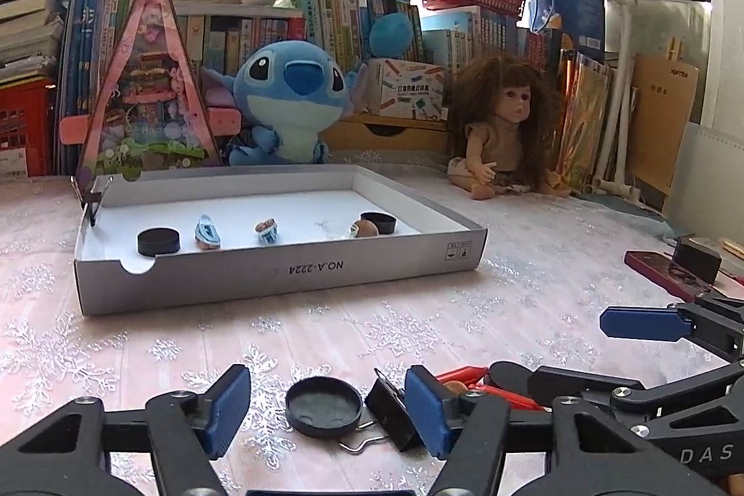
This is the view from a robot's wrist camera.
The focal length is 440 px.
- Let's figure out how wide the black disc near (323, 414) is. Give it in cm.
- About 3.4 centimetres across.
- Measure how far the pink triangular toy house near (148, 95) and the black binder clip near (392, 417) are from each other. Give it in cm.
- Straight line: 45.0 centimetres.
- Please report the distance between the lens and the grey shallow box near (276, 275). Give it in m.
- The grey shallow box near (276, 275) sits about 0.268 metres away.
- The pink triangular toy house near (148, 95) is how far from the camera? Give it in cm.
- The depth is 44.7 centimetres.
